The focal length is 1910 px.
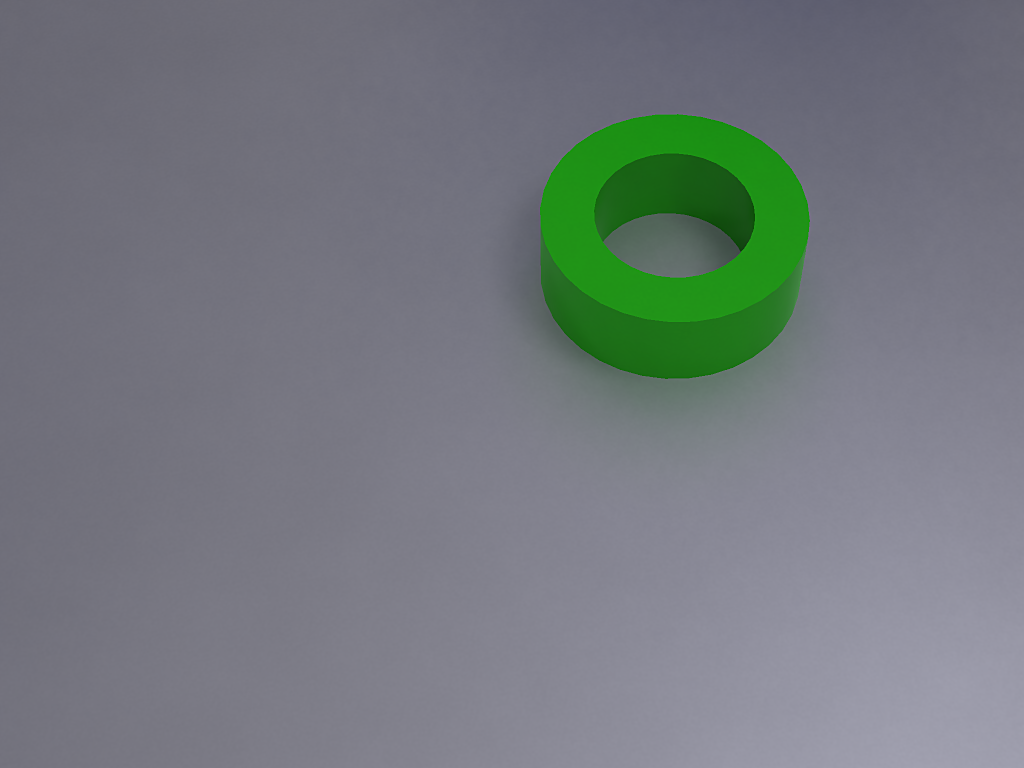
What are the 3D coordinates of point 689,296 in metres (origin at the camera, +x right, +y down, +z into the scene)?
(0.034, -0.017, 0.368)

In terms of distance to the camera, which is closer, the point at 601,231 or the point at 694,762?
the point at 694,762

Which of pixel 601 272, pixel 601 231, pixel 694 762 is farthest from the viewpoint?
pixel 601 231

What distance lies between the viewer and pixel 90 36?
437mm

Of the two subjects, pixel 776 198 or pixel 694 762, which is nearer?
pixel 694 762

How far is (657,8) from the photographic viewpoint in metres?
0.44

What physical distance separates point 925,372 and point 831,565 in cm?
4.9

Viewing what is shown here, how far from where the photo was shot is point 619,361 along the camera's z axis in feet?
1.25

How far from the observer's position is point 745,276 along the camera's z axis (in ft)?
1.22

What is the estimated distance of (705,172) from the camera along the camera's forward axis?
391mm

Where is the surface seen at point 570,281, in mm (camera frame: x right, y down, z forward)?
(11, -20, 371)

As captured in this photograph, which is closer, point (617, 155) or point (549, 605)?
point (549, 605)

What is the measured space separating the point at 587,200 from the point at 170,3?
12.4 cm

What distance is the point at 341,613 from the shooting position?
0.35 meters

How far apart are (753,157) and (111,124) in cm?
14.2

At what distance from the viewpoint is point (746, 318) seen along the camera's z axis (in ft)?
1.21

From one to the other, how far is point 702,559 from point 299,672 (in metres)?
0.08

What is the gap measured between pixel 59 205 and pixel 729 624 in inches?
6.71

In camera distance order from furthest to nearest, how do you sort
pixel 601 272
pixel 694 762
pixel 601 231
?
pixel 601 231 > pixel 601 272 > pixel 694 762

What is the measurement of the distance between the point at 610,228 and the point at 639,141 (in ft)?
0.07

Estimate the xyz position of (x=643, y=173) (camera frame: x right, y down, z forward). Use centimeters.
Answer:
(2.7, -4.3, 39.2)

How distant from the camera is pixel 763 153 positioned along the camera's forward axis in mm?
388

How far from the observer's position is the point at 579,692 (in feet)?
1.12
